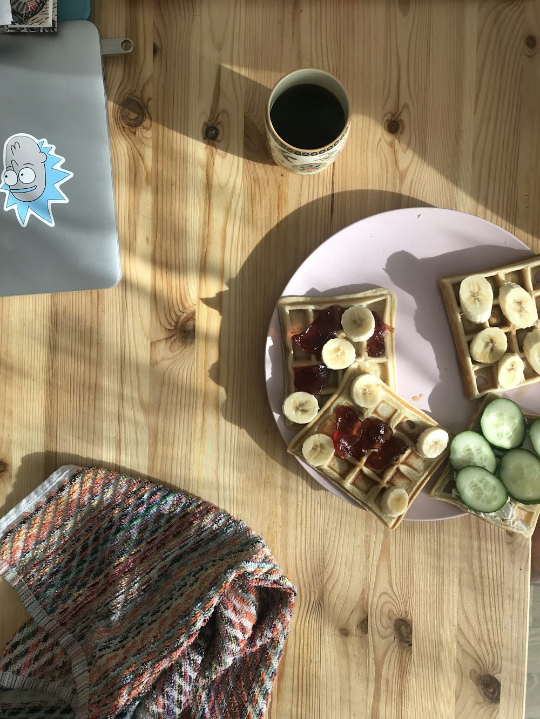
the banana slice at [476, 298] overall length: 0.04 meters
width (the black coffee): 0.06 meters
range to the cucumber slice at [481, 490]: 0.63 meters
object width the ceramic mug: 0.07 meters
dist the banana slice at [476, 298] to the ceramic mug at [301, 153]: 0.19 meters
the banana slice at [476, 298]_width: 0.03 meters
